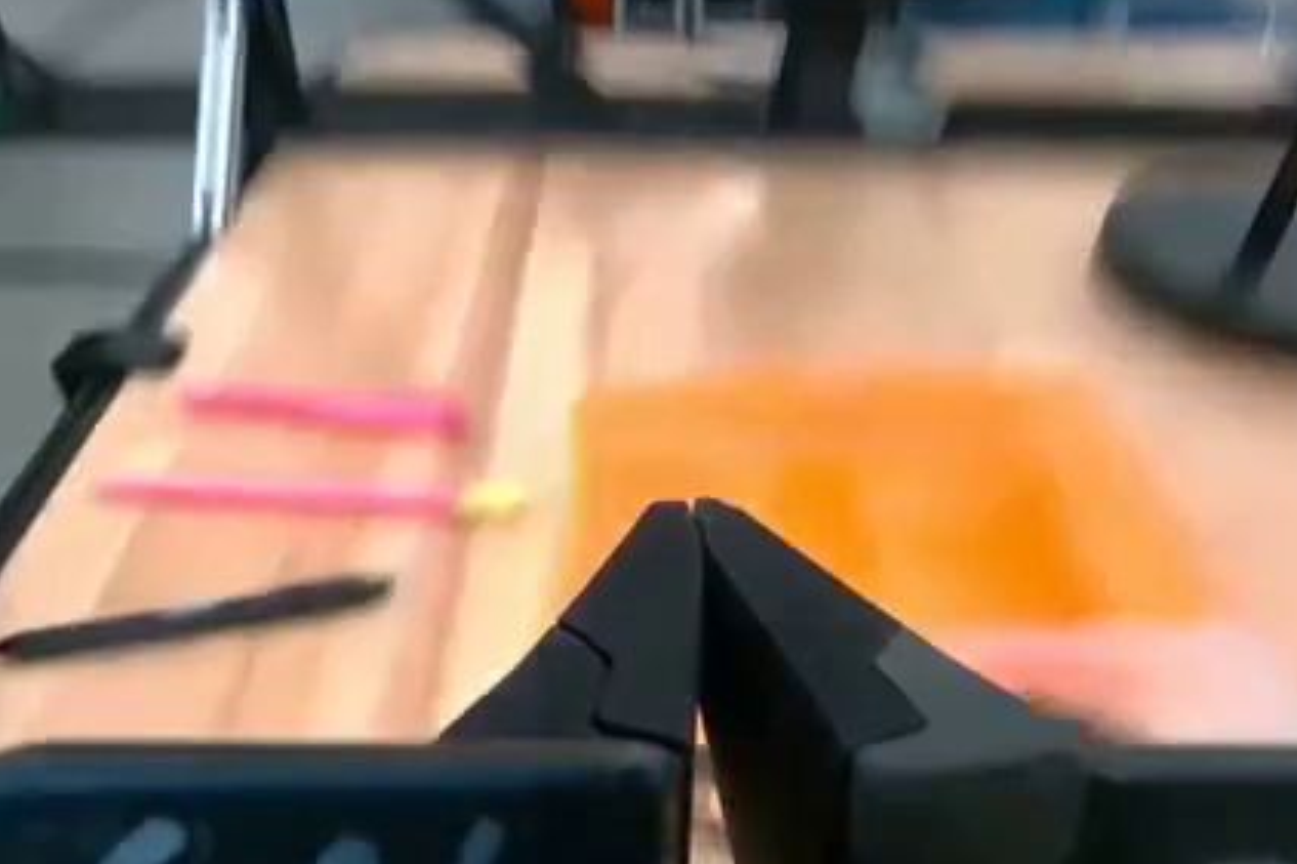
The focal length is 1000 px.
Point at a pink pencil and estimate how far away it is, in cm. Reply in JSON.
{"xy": [425, 413], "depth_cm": 44.8}
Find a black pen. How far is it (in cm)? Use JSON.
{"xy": [318, 598], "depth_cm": 36.9}
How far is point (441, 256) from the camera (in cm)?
55.7
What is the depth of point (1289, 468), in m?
0.42
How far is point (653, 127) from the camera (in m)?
0.65
